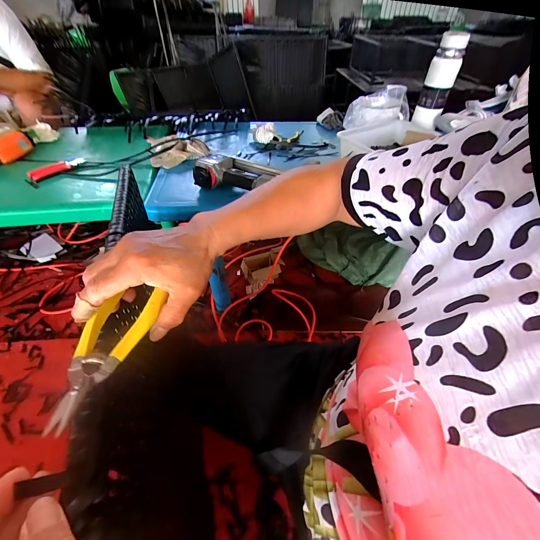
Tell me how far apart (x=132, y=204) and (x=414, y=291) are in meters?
0.41

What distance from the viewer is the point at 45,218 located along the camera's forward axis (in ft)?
2.14

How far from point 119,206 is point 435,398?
0.44 meters

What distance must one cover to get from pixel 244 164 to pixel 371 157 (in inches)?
19.33

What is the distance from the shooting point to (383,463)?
0.20m

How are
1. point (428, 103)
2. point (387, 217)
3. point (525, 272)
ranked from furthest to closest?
point (428, 103) → point (387, 217) → point (525, 272)

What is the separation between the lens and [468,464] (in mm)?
158

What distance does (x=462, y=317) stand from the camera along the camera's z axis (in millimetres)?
191

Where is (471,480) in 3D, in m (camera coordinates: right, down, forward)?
(0.112, 0.117, 0.154)

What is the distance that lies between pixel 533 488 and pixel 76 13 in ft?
9.14

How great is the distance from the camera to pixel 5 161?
2.600 ft

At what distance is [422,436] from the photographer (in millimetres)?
184

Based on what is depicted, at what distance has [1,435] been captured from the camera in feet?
2.46

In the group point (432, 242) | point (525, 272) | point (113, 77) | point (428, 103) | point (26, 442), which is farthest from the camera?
point (113, 77)

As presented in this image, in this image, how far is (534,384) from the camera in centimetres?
14.6

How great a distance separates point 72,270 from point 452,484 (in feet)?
4.53

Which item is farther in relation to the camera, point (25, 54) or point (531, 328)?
point (25, 54)

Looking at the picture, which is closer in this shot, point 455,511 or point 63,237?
point 455,511

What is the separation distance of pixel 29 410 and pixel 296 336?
81.0 centimetres

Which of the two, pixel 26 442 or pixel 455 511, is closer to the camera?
pixel 455 511

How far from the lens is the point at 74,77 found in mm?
983

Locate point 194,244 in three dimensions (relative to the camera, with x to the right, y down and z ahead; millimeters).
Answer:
(-69, -23, 252)

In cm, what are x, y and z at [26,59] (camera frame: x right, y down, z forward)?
(-107.4, -93.0, 122.3)
